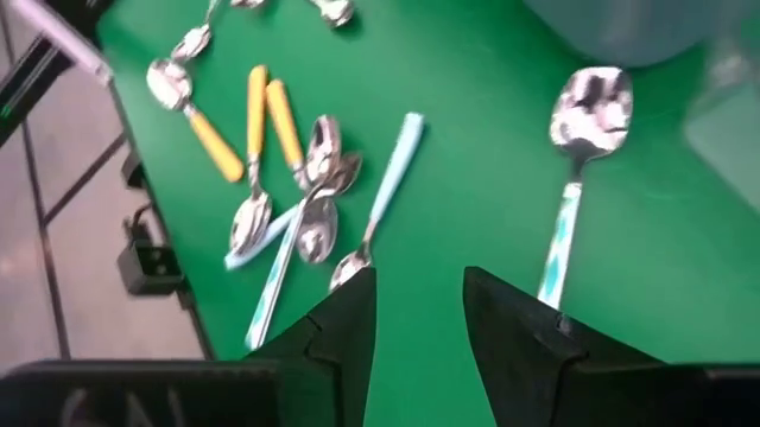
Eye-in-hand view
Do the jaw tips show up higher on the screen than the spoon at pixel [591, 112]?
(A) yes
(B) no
B
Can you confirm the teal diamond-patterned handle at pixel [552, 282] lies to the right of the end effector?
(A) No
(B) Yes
B
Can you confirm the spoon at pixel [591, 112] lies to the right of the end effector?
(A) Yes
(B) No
A
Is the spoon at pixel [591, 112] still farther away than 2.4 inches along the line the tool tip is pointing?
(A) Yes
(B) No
A
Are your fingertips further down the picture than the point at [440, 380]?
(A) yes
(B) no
B
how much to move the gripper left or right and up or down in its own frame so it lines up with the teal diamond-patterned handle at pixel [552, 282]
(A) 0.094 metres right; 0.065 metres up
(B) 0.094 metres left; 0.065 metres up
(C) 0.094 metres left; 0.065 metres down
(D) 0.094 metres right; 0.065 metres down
D
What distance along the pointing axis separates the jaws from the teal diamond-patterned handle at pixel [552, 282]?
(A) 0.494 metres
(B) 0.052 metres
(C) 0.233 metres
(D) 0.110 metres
D
